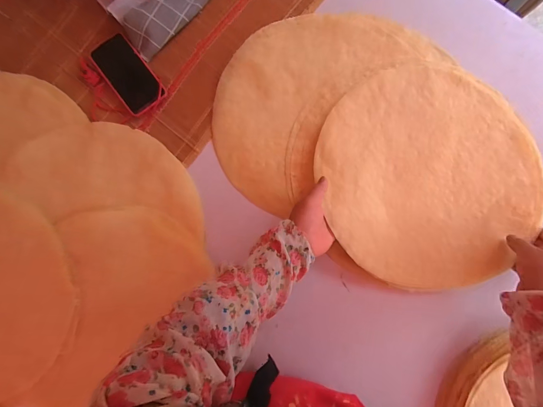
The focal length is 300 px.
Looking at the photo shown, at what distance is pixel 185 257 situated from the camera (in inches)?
20.72

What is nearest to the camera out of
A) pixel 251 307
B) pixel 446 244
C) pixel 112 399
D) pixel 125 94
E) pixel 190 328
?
pixel 112 399

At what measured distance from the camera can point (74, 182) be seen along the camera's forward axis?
529mm

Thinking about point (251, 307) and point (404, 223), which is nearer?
point (251, 307)

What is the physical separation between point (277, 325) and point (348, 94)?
0.411 m

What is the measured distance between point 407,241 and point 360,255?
0.282 ft

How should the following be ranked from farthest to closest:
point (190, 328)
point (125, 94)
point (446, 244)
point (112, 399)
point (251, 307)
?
point (125, 94) > point (446, 244) > point (251, 307) > point (190, 328) > point (112, 399)

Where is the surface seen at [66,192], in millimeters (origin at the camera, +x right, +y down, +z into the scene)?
(-351, -18, 526)

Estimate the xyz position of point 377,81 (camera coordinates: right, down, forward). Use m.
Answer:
(0.180, -0.206, 0.513)

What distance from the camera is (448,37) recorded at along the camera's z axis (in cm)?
57.7

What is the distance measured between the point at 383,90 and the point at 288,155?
0.632ft

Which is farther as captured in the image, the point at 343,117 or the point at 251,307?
the point at 343,117

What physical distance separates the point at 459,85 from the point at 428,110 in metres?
0.071

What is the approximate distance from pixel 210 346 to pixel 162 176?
318 millimetres

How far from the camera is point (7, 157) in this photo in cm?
52.5

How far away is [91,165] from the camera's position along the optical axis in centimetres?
53.7

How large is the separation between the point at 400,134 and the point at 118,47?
0.529 metres

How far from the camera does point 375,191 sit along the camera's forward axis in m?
0.499

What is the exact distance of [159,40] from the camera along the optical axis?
0.558m

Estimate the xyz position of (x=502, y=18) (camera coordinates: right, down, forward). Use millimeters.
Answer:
(414, -331, 540)

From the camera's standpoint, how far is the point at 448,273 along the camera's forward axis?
497 millimetres

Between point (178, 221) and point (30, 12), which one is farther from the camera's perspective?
point (30, 12)

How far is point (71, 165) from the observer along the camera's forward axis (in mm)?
532
